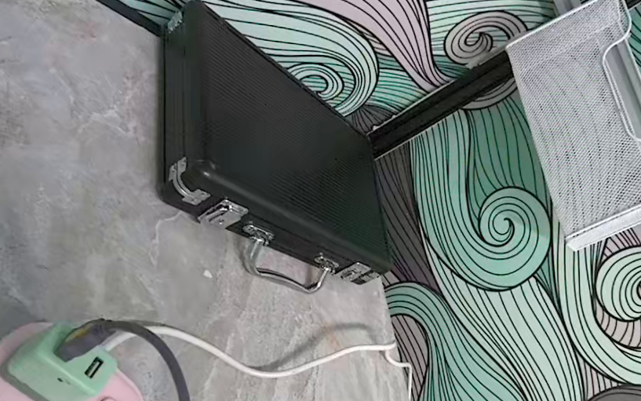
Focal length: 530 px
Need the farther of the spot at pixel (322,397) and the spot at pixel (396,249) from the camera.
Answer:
The spot at pixel (396,249)
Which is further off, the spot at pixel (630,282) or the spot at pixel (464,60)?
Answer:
The spot at pixel (464,60)
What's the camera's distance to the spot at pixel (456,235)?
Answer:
About 0.789 m
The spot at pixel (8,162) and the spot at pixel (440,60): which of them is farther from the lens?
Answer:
The spot at pixel (440,60)
